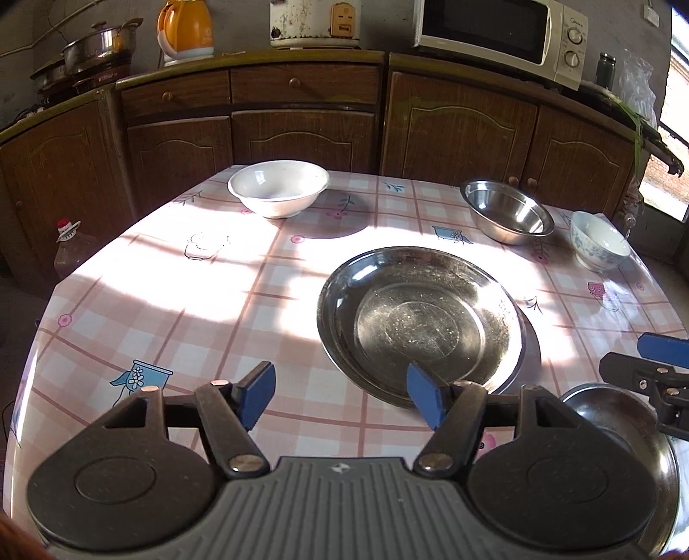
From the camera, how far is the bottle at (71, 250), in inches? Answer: 27.3 in
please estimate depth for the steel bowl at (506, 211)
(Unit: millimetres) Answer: 506 mm
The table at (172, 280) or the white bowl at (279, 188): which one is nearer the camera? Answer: The table
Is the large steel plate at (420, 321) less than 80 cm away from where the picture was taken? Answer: Yes
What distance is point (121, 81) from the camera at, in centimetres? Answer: 61.2 cm
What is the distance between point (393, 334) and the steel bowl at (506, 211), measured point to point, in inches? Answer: 14.0 in
